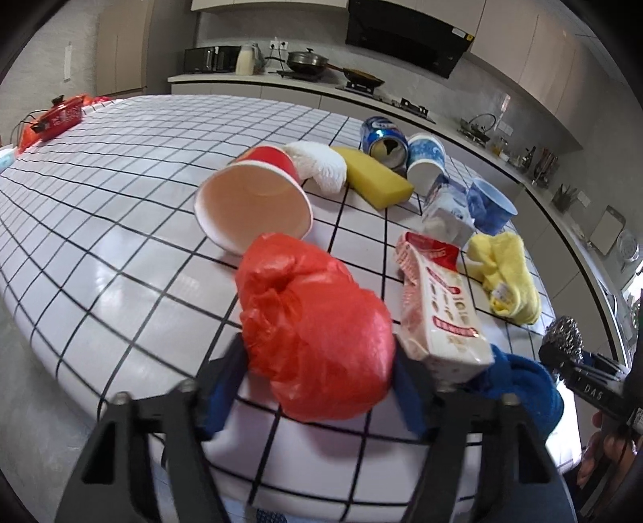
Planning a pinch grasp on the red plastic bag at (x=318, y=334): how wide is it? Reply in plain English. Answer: Approximately 6.4 cm.
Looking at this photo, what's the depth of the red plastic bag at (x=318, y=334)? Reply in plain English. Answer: Roughly 8.8 cm.
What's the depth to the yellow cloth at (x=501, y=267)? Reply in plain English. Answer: Roughly 16.7 cm from the viewpoint.
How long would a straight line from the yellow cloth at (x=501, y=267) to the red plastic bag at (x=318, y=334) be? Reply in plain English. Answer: My estimate is 18.2 cm.
